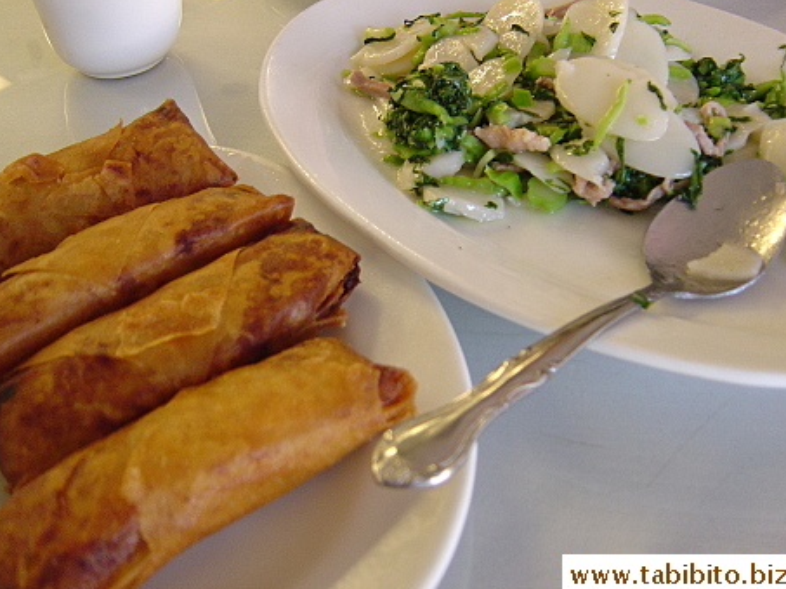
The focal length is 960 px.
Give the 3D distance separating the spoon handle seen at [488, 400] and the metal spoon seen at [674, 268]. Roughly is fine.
12 centimetres

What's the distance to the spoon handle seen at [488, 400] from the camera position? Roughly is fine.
31 centimetres

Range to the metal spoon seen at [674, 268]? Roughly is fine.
38 centimetres

